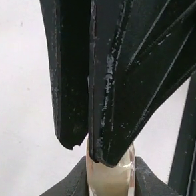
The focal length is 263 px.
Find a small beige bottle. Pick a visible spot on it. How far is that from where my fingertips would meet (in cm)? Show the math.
Where the fingertips would meet: pixel (112, 162), depth ≈ 14.9 cm
Small beige bottle: pixel (111, 191), depth ≈ 10.9 cm
Forward = object depth - fingertip depth = 10.9 - 14.9 = -4.0 cm
Right of the fingertips ≈ 0.0 cm
Down from the fingertips ≈ 0.8 cm
Distance = √(forward² + right² + down²) = √((-4.0)² + 0.0² + 0.8²) = 4.1 cm
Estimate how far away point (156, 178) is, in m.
0.111
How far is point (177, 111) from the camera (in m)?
0.468
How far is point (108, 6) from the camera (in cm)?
7.3
